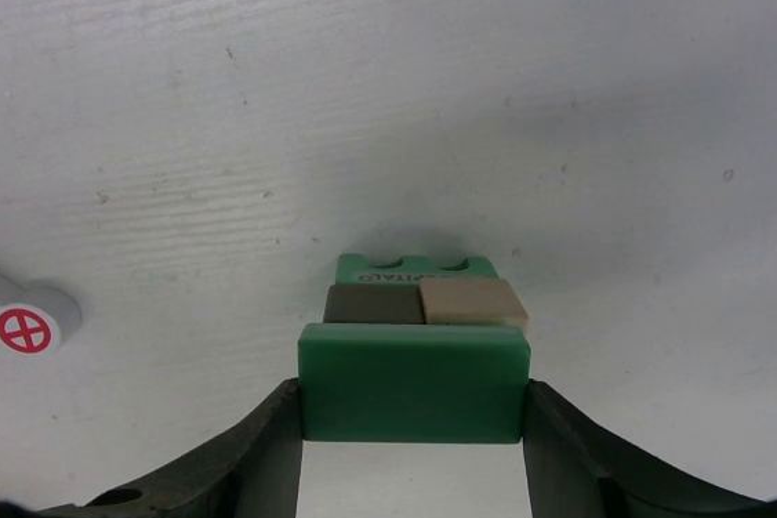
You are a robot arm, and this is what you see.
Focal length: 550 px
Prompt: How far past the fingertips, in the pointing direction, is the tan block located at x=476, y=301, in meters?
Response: 0.022 meters

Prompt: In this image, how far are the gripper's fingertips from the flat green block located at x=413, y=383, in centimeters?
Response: 1.4 centimeters

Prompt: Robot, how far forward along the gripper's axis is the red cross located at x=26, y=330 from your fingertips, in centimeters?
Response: 3.2 centimeters

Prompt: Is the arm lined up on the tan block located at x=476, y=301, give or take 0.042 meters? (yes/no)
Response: Yes

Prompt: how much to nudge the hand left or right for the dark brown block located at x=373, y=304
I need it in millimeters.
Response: 13 millimeters to the left

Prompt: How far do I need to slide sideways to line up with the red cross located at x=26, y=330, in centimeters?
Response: 13.9 centimeters to the left

